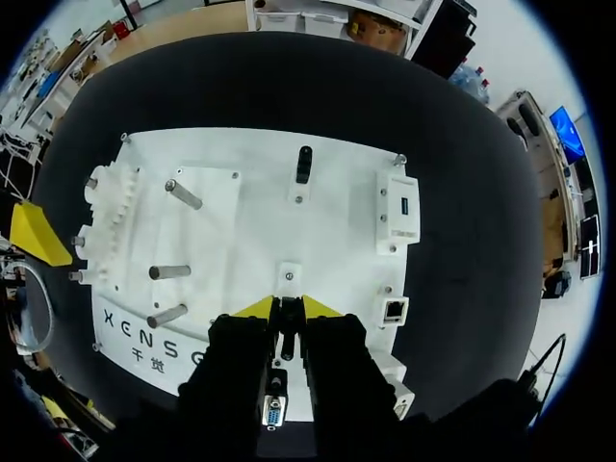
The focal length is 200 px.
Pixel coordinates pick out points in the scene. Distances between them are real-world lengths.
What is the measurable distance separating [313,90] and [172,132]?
0.14m

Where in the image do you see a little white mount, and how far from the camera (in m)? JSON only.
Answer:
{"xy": [290, 275], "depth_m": 0.135}

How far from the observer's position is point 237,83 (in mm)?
173

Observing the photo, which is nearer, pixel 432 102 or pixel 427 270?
pixel 427 270

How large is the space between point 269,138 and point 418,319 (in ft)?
0.65

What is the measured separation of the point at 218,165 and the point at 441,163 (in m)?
0.21

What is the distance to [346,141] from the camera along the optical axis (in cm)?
15.6

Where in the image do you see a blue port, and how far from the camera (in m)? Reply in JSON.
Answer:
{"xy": [404, 204], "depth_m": 0.125}

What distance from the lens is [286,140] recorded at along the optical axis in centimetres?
15.3

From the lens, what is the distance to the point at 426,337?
140 mm

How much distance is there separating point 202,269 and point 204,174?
0.07 m

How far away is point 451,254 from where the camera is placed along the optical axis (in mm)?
154

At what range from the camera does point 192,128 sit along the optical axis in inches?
6.00

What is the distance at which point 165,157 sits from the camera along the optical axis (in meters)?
0.15

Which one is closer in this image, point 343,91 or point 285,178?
point 285,178

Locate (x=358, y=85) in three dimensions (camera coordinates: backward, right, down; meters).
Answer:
(-0.179, 0.068, -0.156)

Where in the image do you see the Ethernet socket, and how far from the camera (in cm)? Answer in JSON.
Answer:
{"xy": [395, 310], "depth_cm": 12.0}

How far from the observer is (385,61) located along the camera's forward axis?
0.19 metres

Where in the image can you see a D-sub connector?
(274,411)

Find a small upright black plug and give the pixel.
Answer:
[286,332]

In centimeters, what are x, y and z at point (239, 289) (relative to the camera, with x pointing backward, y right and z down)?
(-13.2, -4.0, 4.4)
